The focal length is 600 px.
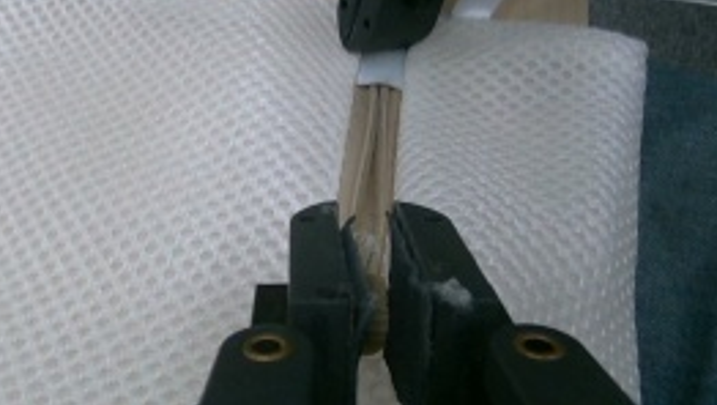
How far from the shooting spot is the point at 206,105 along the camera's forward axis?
165 mm

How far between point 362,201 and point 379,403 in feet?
0.201

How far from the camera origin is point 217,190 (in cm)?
15.2

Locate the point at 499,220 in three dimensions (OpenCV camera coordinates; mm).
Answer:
(33, 4, 142)

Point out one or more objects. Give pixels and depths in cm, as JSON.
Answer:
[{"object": "zipper", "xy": [370, 149], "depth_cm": 15.8}]

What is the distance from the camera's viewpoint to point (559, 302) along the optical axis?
5.18 inches

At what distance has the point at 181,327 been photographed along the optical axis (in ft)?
0.411

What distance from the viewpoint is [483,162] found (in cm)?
15.0

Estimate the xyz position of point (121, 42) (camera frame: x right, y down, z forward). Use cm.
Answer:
(-7.2, -4.8, 17.5)

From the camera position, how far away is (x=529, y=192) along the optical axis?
0.145m

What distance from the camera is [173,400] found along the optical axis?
0.361ft

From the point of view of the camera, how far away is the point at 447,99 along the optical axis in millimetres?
162

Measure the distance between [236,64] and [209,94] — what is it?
0.041 ft

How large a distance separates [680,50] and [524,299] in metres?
1.164

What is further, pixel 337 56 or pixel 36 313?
pixel 337 56

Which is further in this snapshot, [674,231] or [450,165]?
[674,231]

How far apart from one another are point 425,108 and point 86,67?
99 mm

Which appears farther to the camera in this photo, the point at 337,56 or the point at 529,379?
the point at 337,56
